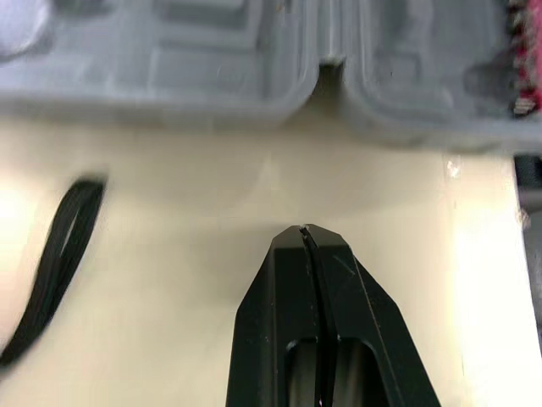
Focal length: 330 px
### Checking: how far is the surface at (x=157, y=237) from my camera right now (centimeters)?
9.2 cm

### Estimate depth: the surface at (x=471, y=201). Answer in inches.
4.4 in

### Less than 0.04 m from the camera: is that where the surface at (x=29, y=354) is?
no

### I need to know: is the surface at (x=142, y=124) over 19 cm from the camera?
no

